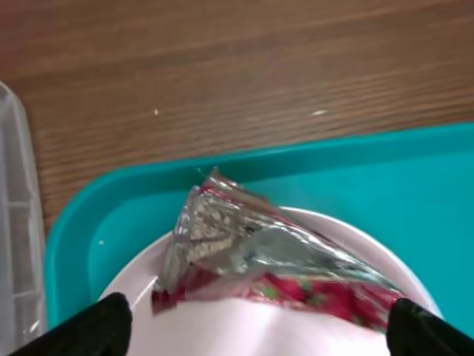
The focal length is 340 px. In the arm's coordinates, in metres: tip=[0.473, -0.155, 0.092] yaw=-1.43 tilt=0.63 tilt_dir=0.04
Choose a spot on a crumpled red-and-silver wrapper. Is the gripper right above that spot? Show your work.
Crumpled red-and-silver wrapper: pixel (260, 254)
Spot straight below the gripper: (248, 286)
Error right in the picture ≈ 0.004 m
Error up in the picture ≈ 0.016 m
Picture right, in the arm's axes = (cos(yaw), sin(yaw)) = (cos(-1.43), sin(-1.43)) = (0.140, -0.990)
Picture up, in the arm's axes = (-sin(yaw), cos(yaw)) = (0.990, 0.140)
Move = error right × picture right + error up × picture up = 0.004 × (0.140, -0.990) + 0.016 × (0.990, 0.140) = (0.016, -0.002) m
New position = tip + move = (0.473, -0.155) + (0.016, -0.002) = (0.489, -0.157) m
Distance to move = √(0.016² + (-0.002)²) = 0.016 m
Lined up (within 0.02 m)? 0.016 < 0.02, so yes
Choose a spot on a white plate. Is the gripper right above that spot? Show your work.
White plate: pixel (270, 333)
Spot straight below the gripper: (248, 286)
Error right in the picture ≈ 0.012 m
Error up in the picture ≈ -0.026 m
Picture right, in the arm's axes = (cos(yaw), sin(yaw)) = (cos(-1.43), sin(-1.43)) = (0.140, -0.990)
Picture up, in the arm's axes = (-sin(yaw), cos(yaw)) = (0.990, 0.140)
Move = error right × picture right + error up × picture up = 0.012 × (0.140, -0.990) + (-0.026) × (0.990, 0.140) = (-0.024, -0.016) m
New position = tip + move = (0.473, -0.155) + (-0.024, -0.016) = (0.449, -0.171) m
Distance to move = √((-0.024)² + (-0.016)²) = 0.029 m
Lined up (within 0.02 m)? 0.029 ≥ 0.02, so no
